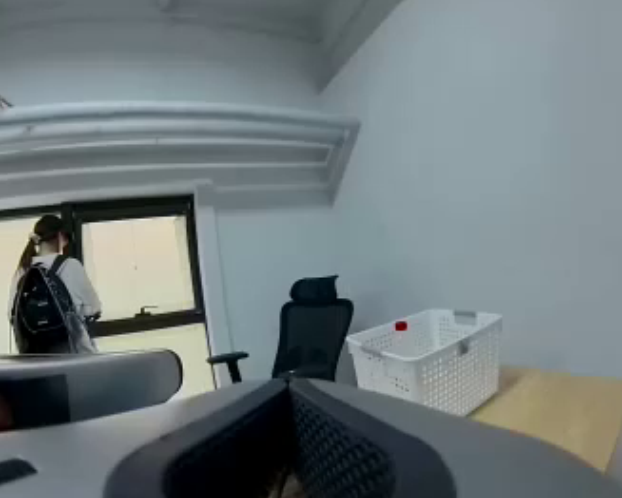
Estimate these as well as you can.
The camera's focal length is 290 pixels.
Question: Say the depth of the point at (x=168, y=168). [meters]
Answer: 1.75m

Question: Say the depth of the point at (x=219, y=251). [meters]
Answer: 1.85m

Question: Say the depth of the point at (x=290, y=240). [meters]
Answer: 2.10m

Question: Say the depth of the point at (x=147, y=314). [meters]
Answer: 1.81m

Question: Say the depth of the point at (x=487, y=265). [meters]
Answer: 1.20m

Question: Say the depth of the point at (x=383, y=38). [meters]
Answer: 1.52m

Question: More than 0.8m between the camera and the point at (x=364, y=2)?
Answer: yes

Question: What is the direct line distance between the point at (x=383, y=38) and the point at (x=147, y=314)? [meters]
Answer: 2.40m

